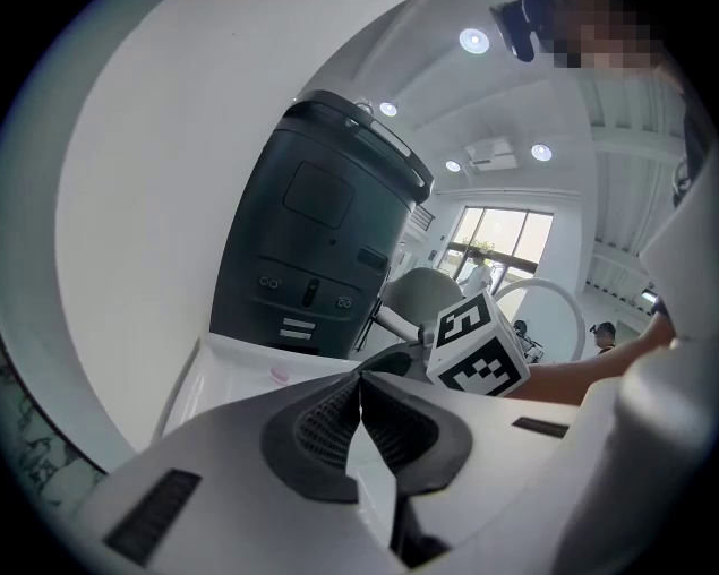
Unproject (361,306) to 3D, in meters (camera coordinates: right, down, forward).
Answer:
(0.008, 0.064, 0.575)

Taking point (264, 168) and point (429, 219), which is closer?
point (264, 168)

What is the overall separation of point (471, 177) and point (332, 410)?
22.989 ft

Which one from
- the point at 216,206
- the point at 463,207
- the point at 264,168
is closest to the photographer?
the point at 216,206

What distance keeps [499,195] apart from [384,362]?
6650 millimetres

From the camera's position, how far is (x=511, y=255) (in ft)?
13.48

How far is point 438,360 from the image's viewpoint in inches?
4.69

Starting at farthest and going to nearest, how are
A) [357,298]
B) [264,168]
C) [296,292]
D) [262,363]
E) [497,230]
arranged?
[497,230] → [357,298] → [296,292] → [264,168] → [262,363]

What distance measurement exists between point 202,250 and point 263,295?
28.8cm

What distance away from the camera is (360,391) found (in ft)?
0.32

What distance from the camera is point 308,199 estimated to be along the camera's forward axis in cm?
37.7

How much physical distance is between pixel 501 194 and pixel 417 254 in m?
3.70

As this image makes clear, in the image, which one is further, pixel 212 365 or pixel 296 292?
pixel 296 292

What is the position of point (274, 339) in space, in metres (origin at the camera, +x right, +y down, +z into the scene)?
(-0.252, 0.154, 0.466)

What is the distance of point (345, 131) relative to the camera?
0.33m

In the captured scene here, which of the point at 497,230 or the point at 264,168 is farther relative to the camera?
the point at 497,230

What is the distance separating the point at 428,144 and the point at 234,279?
6748 millimetres

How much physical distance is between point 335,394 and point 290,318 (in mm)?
434

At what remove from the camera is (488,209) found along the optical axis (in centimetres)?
486.0

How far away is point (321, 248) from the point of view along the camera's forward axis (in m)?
0.43

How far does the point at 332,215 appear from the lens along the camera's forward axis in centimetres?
41.4

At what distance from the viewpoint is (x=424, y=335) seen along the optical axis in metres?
0.17

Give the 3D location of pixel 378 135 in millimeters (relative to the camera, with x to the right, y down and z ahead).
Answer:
(46, -363, 326)
